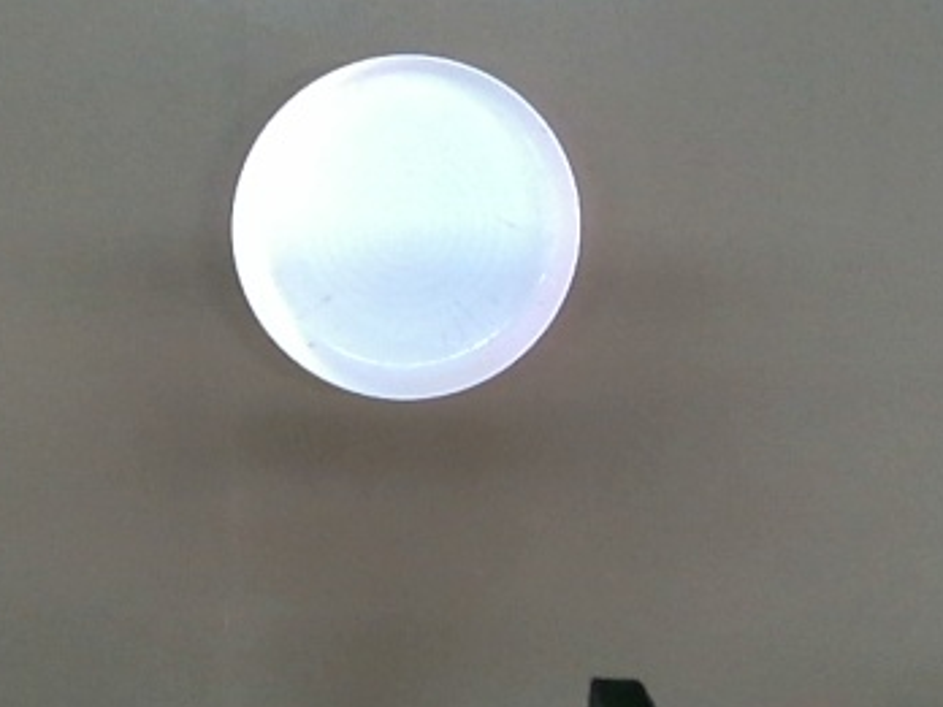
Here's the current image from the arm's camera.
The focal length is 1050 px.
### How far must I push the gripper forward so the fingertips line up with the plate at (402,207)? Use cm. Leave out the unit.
40.8

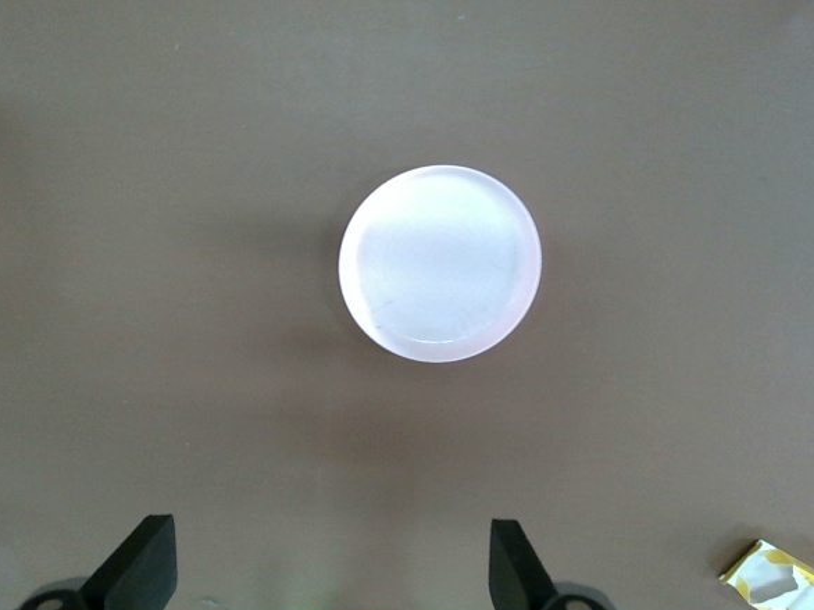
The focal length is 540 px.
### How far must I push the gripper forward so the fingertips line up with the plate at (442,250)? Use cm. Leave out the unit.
34.7

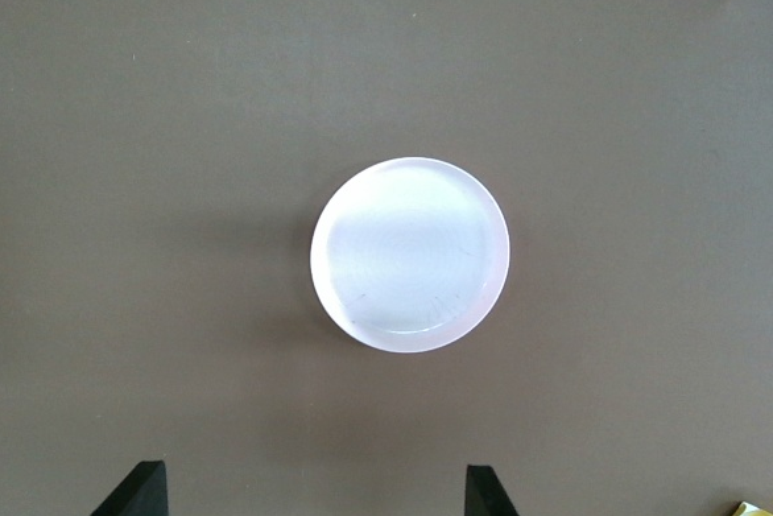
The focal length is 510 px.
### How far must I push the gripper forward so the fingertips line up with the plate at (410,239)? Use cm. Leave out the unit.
32.1

